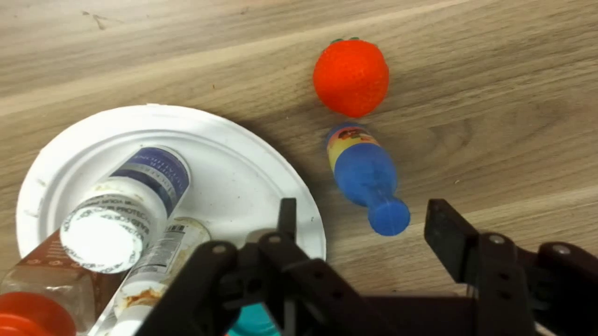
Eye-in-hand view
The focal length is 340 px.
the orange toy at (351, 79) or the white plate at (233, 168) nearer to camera The orange toy
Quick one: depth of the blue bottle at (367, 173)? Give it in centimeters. About 16.8 cm
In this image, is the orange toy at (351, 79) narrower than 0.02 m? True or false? False
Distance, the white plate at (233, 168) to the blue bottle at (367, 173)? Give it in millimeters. About 110 mm
